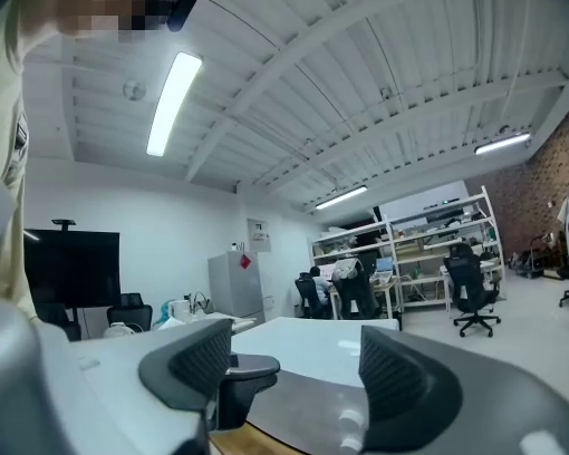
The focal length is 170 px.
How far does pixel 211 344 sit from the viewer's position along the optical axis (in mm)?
67

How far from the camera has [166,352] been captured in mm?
46

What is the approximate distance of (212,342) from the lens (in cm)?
6.8

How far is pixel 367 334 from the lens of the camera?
0.071 meters

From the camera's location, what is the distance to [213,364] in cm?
6.6

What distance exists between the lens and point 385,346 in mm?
57

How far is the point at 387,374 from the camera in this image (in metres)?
0.051
